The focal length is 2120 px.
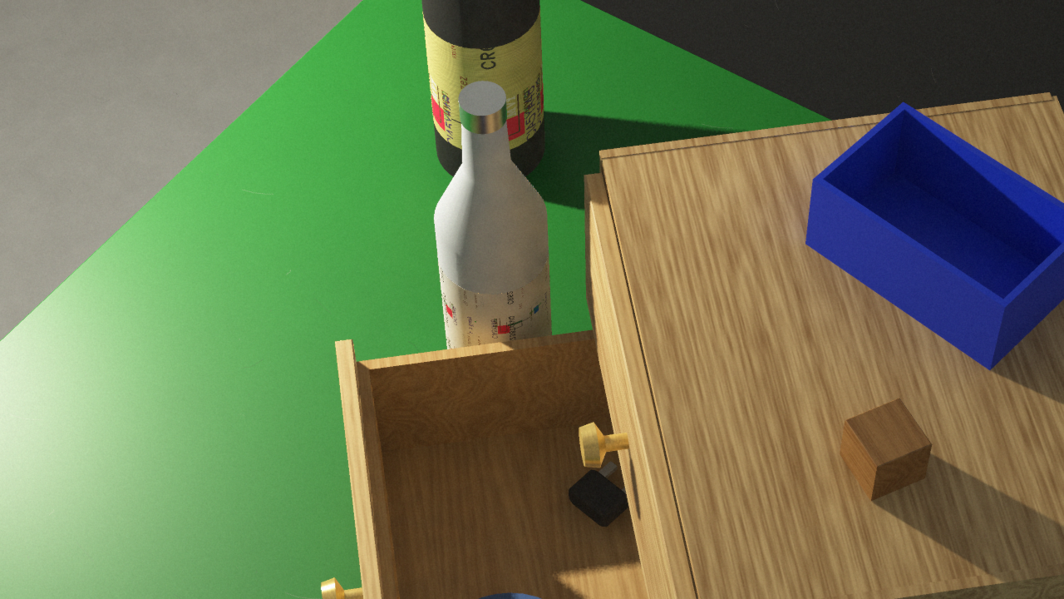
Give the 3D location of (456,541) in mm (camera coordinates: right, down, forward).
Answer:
(-52, 168, 1472)

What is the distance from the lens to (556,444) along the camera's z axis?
151.9cm

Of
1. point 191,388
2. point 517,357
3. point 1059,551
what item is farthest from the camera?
point 191,388

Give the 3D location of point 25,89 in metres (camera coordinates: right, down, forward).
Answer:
(-0.719, -0.298, 3.009)

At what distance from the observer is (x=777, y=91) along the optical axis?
79.70 inches

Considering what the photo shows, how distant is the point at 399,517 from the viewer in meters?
1.485

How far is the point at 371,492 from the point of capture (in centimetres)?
136.3

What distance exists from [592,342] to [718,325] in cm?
22.1

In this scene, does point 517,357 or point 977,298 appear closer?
point 977,298

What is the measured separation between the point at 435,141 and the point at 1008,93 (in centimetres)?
51.4

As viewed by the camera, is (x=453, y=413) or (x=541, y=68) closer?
(x=453, y=413)

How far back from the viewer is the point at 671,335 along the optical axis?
1.239 meters

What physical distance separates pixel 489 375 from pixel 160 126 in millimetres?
1597

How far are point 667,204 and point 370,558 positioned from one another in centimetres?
28.7

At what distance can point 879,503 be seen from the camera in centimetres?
116.4

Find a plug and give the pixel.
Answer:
(599, 496)

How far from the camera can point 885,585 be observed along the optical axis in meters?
1.132

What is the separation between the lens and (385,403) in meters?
1.473

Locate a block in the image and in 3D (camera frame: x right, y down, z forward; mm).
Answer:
[885, 449], at (191, 81, 1144)
